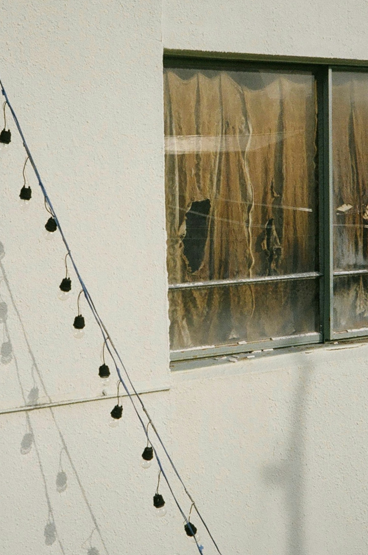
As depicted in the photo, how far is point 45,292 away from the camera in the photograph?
9.49ft

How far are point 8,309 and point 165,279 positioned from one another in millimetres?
672

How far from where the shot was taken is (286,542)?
340 cm

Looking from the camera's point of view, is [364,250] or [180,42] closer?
[180,42]

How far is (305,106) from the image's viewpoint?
3.57 metres

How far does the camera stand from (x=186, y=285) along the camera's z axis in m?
3.34

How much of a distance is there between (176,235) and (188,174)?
283 millimetres

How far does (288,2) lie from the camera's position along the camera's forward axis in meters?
3.31

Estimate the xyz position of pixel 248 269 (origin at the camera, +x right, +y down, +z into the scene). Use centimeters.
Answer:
(31, -4, 348)

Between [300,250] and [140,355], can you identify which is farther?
[300,250]

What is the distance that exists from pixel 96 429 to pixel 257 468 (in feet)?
2.66

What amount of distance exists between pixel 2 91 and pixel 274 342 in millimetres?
1694

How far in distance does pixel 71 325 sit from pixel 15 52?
3.50 feet

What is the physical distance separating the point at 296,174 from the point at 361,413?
122 centimetres

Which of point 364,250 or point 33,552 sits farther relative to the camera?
point 364,250

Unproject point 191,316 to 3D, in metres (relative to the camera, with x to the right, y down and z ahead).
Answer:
(0.03, 0.18, 3.38)

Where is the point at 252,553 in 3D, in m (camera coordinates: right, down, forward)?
(0.31, 1.27, 3.32)

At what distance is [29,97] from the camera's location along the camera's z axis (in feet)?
9.28

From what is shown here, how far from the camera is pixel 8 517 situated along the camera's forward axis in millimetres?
2856

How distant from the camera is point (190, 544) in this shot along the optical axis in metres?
3.18

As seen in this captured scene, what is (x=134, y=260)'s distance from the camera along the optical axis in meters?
3.03
